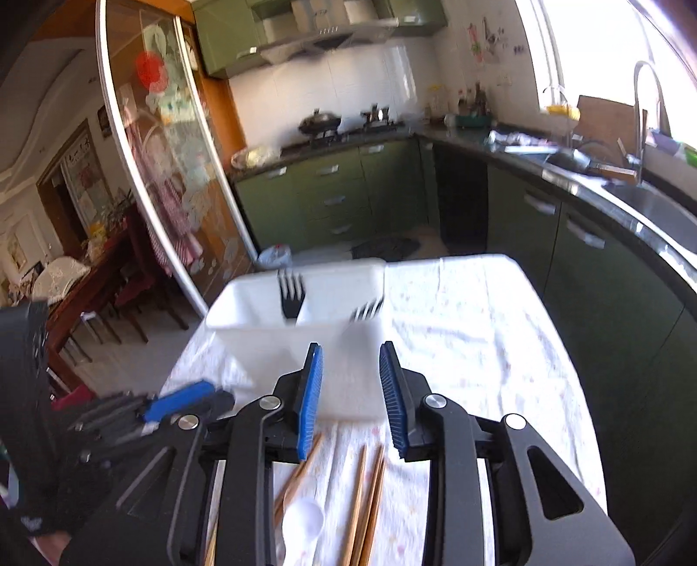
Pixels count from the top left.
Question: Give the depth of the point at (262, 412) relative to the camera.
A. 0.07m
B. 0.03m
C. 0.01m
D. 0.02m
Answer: A.

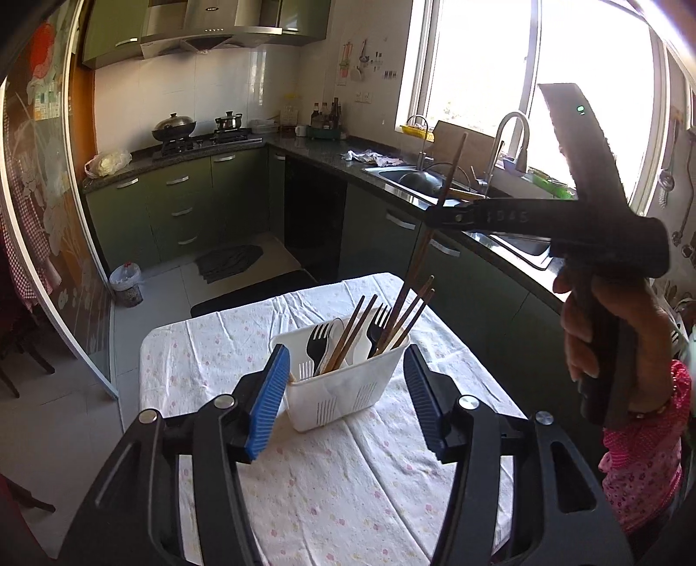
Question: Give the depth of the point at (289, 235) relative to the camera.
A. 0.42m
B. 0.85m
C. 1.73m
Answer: C.

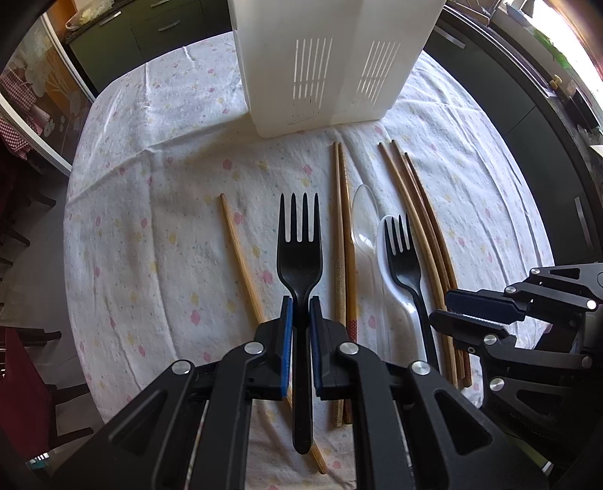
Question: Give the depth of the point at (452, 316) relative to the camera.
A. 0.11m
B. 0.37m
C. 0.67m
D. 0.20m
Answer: A.

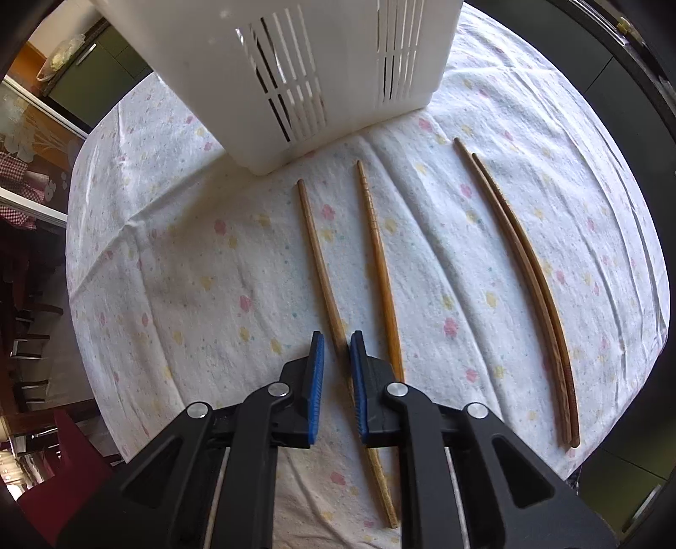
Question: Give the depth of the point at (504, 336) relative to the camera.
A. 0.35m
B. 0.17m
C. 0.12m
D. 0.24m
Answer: C.

